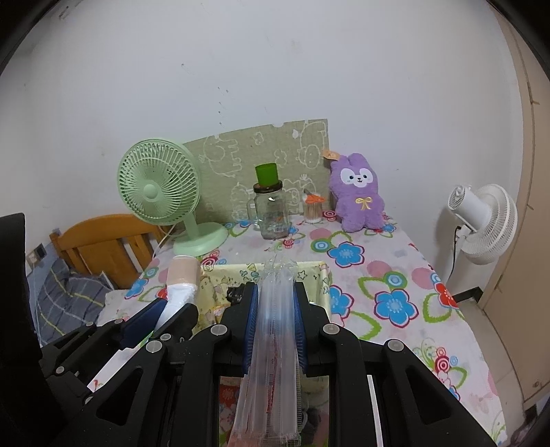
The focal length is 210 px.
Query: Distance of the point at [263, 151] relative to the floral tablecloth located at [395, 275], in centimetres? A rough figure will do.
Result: 47 centimetres or so.
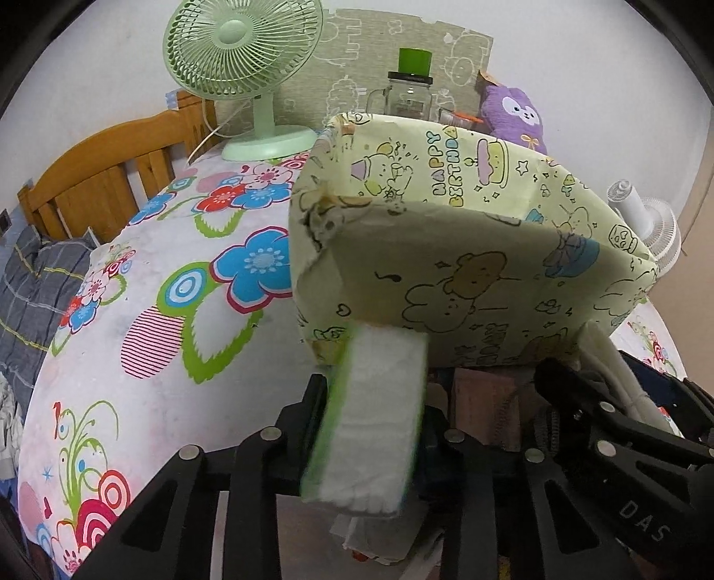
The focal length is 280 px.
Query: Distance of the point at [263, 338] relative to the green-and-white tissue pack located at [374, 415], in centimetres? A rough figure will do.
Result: 11 centimetres or so.
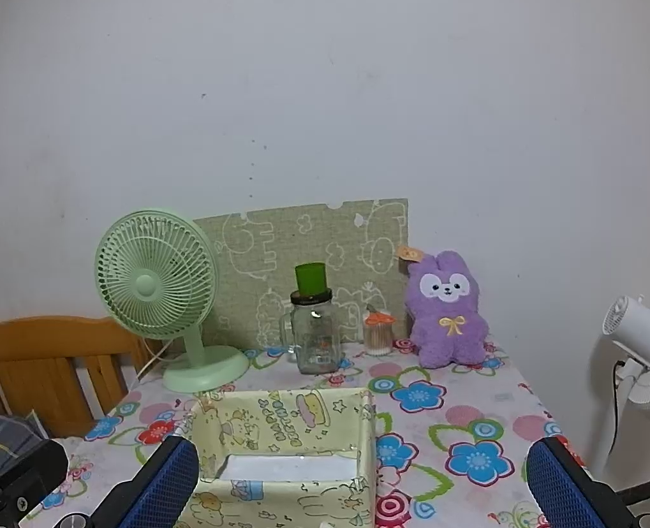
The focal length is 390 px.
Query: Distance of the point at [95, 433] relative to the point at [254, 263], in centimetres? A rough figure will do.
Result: 45 centimetres or so.
